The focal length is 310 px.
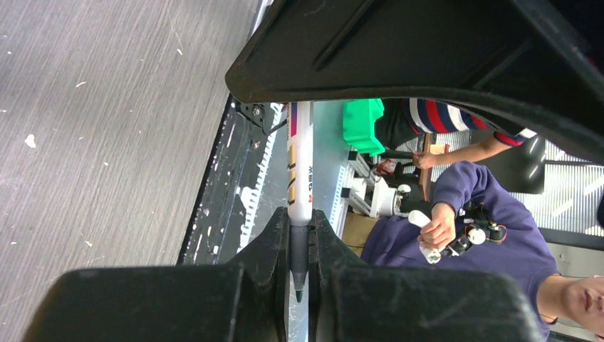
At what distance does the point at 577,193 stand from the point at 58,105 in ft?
13.946

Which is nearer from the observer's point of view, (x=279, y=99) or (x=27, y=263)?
(x=279, y=99)

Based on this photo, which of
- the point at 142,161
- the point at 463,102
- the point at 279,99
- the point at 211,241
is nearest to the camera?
the point at 463,102

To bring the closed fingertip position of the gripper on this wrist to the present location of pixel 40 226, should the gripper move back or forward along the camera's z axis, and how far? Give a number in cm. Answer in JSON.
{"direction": "forward", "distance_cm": 11.0}

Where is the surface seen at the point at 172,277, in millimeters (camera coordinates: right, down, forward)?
(-14, 11, 33)

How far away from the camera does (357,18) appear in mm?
91

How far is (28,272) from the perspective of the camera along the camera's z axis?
0.837 feet

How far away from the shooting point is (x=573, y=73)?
70mm

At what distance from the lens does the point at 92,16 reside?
0.923ft

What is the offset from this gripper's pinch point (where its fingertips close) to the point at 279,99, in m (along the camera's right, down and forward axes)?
(-0.005, -0.044, -0.042)

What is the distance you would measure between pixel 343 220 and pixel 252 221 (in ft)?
1.503

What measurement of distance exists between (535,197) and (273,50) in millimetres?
4099

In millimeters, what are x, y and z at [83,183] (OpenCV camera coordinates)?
(-205, 10, 286)

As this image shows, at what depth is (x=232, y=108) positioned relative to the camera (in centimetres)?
46.0

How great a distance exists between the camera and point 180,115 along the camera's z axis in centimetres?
37.8

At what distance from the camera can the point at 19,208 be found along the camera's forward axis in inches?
9.70

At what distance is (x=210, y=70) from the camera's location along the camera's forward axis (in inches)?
16.27

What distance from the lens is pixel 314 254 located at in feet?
0.281

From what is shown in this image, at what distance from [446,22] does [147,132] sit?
0.332 meters

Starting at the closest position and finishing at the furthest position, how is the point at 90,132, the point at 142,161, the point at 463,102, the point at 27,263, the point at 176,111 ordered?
the point at 463,102 → the point at 27,263 → the point at 90,132 → the point at 142,161 → the point at 176,111

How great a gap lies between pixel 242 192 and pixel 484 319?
476 mm

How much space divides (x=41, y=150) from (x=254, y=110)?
29.2cm

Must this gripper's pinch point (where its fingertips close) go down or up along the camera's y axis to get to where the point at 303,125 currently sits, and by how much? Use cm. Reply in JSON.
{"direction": "up", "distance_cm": 3.6}

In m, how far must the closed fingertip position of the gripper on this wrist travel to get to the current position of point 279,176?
0.439

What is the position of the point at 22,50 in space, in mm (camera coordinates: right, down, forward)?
(-220, -96, 240)

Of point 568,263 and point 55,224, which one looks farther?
point 568,263

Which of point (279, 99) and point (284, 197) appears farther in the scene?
point (284, 197)
